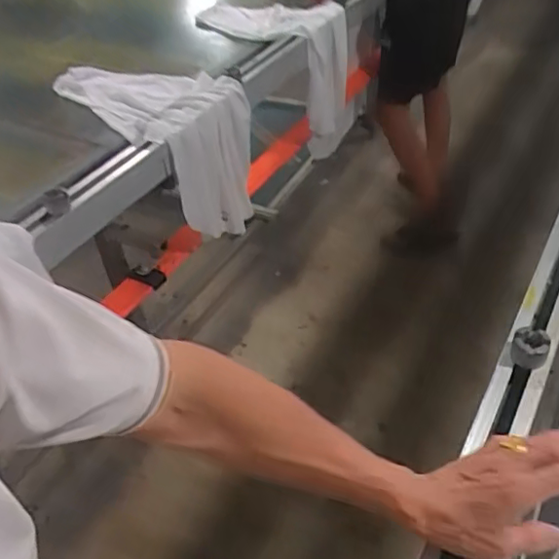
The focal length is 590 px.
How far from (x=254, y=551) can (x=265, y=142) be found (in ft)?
5.86

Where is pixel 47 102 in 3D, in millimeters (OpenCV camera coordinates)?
(-529, -403, 1342)

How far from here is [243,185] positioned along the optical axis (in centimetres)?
131.0

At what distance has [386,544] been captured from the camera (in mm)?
1225

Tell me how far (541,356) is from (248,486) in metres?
0.88

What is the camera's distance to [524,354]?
24.92 inches

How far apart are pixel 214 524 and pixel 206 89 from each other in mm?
981

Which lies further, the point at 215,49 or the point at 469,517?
the point at 215,49

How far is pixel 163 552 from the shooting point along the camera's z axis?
135.2 cm

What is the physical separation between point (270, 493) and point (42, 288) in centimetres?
110.9

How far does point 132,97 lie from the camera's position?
51.66 inches

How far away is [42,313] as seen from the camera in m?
0.32

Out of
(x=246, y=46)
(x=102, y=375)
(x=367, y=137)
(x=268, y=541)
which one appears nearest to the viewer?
(x=102, y=375)

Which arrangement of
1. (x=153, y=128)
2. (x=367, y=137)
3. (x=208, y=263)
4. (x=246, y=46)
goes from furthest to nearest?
1. (x=367, y=137)
2. (x=246, y=46)
3. (x=208, y=263)
4. (x=153, y=128)

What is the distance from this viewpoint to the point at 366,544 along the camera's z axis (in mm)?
1238

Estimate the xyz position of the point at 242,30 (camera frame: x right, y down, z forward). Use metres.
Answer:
(-0.112, -0.742, 1.757)

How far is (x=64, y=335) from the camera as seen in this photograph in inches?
12.62

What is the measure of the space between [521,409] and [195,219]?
778 millimetres

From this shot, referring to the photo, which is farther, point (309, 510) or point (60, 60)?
point (60, 60)

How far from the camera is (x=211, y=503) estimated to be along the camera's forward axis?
4.456 feet

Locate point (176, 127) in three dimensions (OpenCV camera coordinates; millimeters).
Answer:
(-200, -297, 1147)

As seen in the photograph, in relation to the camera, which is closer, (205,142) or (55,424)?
(55,424)

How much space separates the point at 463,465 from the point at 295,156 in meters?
2.11
